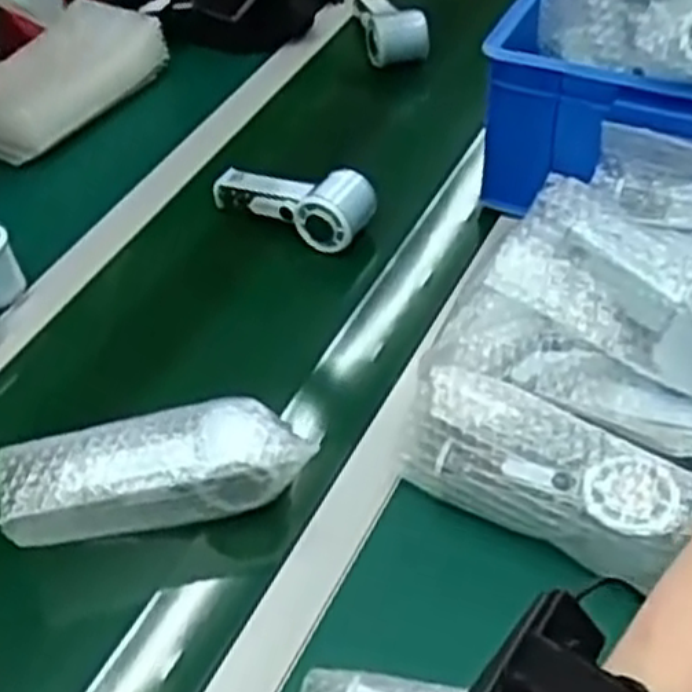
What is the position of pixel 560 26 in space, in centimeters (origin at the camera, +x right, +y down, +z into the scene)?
(18.5, -27.6, 85.6)

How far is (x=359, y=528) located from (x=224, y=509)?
10.3 cm

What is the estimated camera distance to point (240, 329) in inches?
39.93

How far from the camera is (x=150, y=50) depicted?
1.092m

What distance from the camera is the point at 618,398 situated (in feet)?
2.280

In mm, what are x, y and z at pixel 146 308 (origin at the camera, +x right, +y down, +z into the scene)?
(-213, -40, 1036)

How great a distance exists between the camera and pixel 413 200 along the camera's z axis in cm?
91.1

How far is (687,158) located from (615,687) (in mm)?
524

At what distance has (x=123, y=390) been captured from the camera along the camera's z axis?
108.6 centimetres

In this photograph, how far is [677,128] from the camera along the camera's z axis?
2.495 feet

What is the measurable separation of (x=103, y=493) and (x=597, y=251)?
386mm

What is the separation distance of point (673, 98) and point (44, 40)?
61.6cm

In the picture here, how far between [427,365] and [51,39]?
0.583 metres

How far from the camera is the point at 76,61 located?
103.4 centimetres

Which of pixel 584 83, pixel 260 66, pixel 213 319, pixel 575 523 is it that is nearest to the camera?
pixel 575 523

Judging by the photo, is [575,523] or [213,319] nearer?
[575,523]

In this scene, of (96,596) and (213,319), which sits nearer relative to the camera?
(96,596)

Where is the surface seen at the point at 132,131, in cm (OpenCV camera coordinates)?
(-25.4, -25.6, 115.1)

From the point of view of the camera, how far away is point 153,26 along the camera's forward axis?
3.600 feet

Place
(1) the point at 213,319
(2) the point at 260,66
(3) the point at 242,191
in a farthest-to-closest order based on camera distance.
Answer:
(2) the point at 260,66 → (1) the point at 213,319 → (3) the point at 242,191

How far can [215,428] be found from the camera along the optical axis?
2.207 ft

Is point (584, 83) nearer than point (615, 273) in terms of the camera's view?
No

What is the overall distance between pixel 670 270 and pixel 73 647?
0.519m
